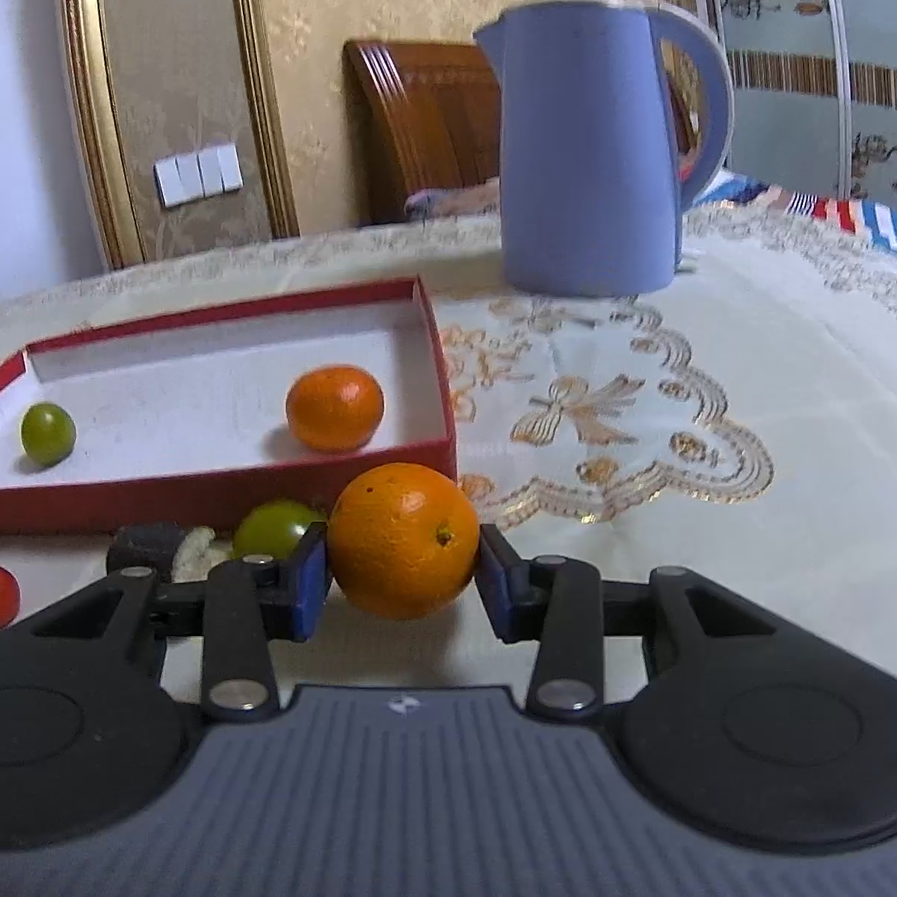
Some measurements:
comparing the blue kettle at (x=594, y=196) and the green tomato at (x=45, y=433), the one that's actually smaller is the green tomato.
In image terms, the vertical direction the green tomato at (x=45, y=433) must move to reach the blue kettle at (x=594, y=196) is up.
To place the blue kettle at (x=594, y=196) at the green tomato at (x=45, y=433), the robot would have to move it horizontally to the left in the image.
